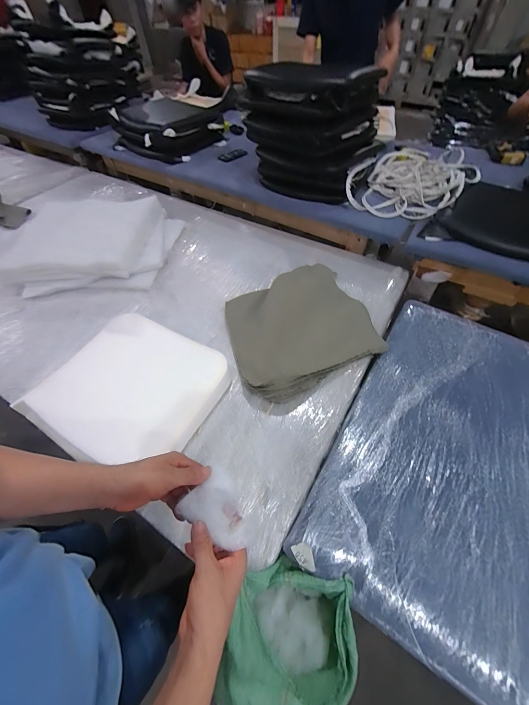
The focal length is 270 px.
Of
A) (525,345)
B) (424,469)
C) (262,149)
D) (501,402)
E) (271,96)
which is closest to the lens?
(424,469)

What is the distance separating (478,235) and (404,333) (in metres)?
0.461

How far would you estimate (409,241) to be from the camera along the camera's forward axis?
100.8 cm

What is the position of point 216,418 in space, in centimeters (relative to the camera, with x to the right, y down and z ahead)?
(-13.6, 18.5, 76.3)

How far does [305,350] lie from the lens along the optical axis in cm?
80.7

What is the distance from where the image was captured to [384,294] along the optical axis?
40.51 inches

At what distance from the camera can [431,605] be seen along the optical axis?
51.4 centimetres

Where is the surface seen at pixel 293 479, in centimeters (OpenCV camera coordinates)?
(6.9, 30.8, 65.6)

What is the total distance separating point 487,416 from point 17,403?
125.9 cm

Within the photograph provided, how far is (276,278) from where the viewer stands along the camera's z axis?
40.80 inches

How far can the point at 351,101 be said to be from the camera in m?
1.005

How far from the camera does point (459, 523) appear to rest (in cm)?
58.8

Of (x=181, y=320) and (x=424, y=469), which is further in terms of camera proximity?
(x=181, y=320)

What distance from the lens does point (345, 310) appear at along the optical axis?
2.936 ft

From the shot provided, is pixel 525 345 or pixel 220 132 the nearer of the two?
pixel 525 345

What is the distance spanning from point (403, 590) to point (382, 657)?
0.741 m

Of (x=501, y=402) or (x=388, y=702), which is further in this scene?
(x=388, y=702)

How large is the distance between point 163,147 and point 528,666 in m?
2.125

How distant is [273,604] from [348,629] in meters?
0.151

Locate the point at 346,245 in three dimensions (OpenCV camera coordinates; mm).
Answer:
(362, -475, 1199)

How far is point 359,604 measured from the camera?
1.732 ft

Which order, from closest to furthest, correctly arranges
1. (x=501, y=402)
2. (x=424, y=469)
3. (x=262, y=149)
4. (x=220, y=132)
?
(x=424, y=469) < (x=501, y=402) < (x=262, y=149) < (x=220, y=132)

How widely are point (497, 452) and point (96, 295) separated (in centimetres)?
138.5
